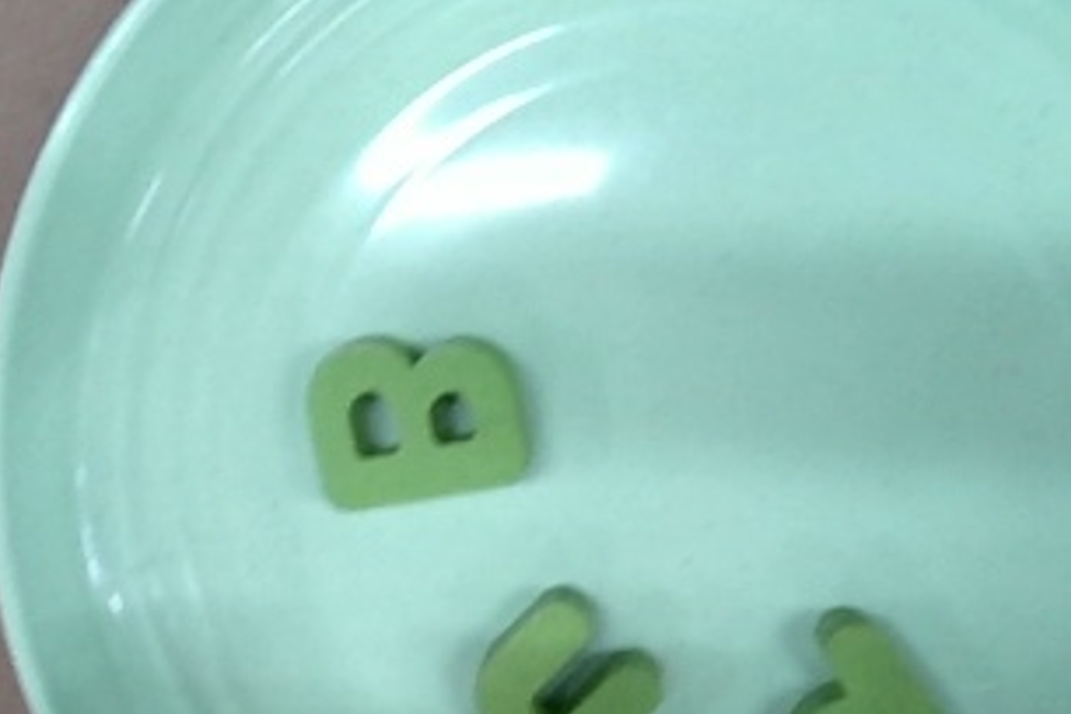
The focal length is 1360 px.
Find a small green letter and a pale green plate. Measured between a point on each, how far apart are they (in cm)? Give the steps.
Small green letter: at (407, 425), depth ≈ 20.1 cm
Pale green plate: at (957, 229), depth ≈ 19.1 cm
Gap in the image plane ≈ 8.2 cm
Depth gap = 20.1 - 19.1 = 1.0 cm
Total distance = √(gap in the image plane² + depth gap²) = √(8.2² + 1.0²) = 8.3 cm
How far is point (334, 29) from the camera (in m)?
0.193
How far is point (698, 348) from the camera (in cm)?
20.0
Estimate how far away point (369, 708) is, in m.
0.218
